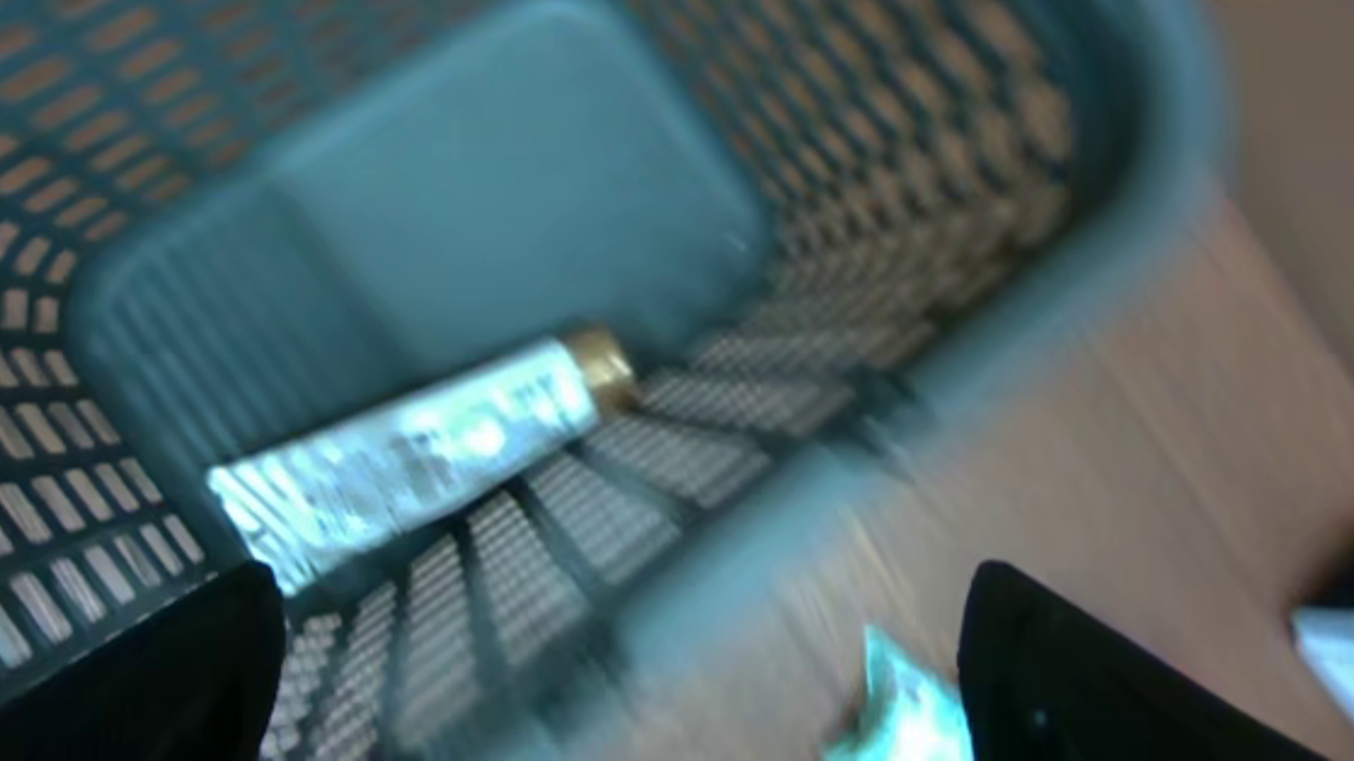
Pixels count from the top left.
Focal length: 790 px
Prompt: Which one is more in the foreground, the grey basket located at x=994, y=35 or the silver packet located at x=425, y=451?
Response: The grey basket.

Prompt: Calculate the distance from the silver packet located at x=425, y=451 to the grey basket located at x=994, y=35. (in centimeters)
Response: Approximately 31.1 centimeters.

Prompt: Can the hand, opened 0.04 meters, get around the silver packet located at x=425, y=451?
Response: Nope.

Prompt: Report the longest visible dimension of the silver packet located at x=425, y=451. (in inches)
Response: Approximately 8.7 inches.

